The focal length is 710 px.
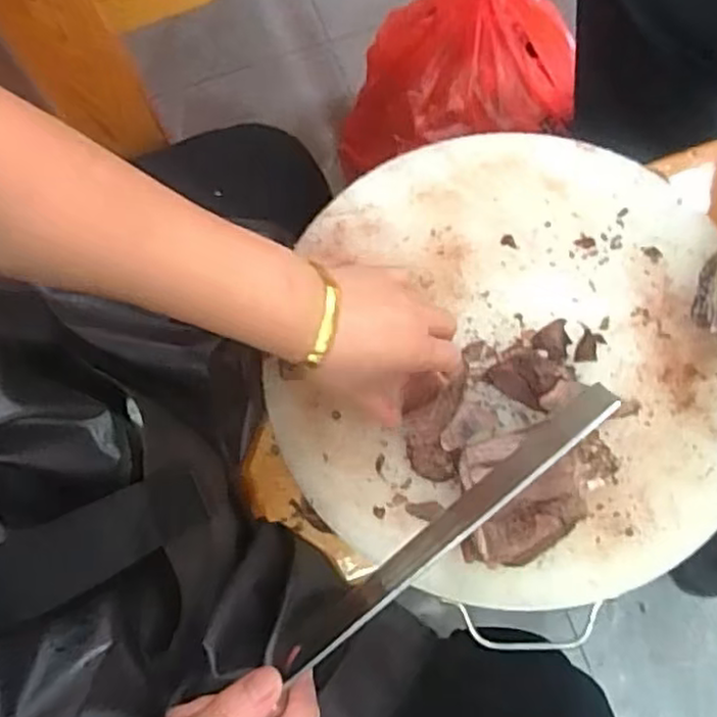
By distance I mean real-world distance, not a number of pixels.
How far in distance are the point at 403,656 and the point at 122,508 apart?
20.3 cm

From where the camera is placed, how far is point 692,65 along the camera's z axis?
66.2 centimetres

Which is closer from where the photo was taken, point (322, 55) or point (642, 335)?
point (642, 335)

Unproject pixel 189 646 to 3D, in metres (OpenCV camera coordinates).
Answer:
(-0.082, 0.142, 0.350)

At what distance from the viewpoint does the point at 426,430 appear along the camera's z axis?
1.610ft

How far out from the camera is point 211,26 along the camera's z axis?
4.189 ft

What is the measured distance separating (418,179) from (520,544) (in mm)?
302

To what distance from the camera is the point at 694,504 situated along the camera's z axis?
0.46 metres

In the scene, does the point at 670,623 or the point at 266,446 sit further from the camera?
the point at 670,623

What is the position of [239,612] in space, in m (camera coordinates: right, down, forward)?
(-0.070, 0.153, 0.426)

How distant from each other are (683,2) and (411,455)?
0.45 metres

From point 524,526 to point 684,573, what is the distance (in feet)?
1.69

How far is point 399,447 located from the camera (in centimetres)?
49.3

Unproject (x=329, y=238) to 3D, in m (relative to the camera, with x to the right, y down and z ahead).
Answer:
(-0.020, -0.092, 0.564)

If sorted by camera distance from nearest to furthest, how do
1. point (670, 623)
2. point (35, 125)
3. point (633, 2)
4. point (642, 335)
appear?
1. point (35, 125)
2. point (642, 335)
3. point (633, 2)
4. point (670, 623)

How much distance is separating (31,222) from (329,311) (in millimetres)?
153

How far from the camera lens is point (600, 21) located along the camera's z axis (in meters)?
0.65

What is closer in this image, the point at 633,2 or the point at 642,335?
the point at 642,335

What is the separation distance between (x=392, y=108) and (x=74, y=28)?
1.661 ft

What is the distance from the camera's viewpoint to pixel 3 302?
355 mm

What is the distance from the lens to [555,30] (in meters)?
0.94

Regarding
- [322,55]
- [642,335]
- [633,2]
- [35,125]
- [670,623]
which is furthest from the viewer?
[322,55]

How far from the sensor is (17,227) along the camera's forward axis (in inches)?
12.48
